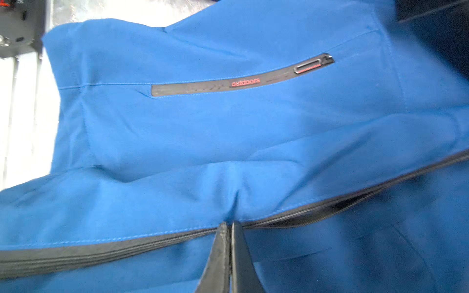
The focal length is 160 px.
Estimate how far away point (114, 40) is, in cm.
15.7
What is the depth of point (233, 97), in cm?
14.8
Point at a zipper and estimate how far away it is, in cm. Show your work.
Pixel: (271, 77)
Edges: (152, 95), (333, 62)
Size in pixels = sqrt((333 - 152)^2 + (95 - 62)^2) = 184 px
True size: about 16.7 cm
Depth = focal length * true size / size in pixels = 160 * 16.7 / 184 = 14.5 cm
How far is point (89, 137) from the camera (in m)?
0.15
